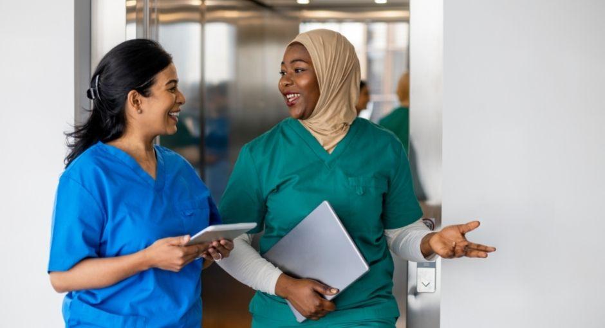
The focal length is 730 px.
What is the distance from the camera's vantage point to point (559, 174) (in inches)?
87.6

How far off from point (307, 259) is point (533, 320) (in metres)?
0.82

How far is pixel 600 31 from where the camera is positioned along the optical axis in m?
2.21

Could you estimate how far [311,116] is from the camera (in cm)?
200

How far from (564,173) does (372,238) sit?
68 centimetres

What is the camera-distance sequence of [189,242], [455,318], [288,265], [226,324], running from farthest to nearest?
[226,324] > [455,318] > [288,265] > [189,242]

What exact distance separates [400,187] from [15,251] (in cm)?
143

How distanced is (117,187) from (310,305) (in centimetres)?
56

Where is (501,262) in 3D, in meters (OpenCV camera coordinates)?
(0.62, 0.30, 2.27)

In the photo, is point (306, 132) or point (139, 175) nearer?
point (139, 175)

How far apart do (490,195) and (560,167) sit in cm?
23

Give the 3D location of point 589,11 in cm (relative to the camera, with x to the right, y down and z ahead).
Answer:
(87, -46, 221)

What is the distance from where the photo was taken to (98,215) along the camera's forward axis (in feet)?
5.15

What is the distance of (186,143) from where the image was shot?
10.7 feet

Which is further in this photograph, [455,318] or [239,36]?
[239,36]

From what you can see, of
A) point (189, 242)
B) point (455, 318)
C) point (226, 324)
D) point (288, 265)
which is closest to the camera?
point (189, 242)

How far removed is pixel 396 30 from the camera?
4.28 metres

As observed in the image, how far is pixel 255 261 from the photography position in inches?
76.4

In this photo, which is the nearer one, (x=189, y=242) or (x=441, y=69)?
(x=189, y=242)

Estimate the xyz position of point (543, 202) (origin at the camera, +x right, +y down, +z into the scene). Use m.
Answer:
(0.74, 0.12, 2.23)

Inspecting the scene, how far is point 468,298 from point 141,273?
3.64 feet

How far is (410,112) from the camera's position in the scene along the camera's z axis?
2348 millimetres

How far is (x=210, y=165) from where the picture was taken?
11.5ft
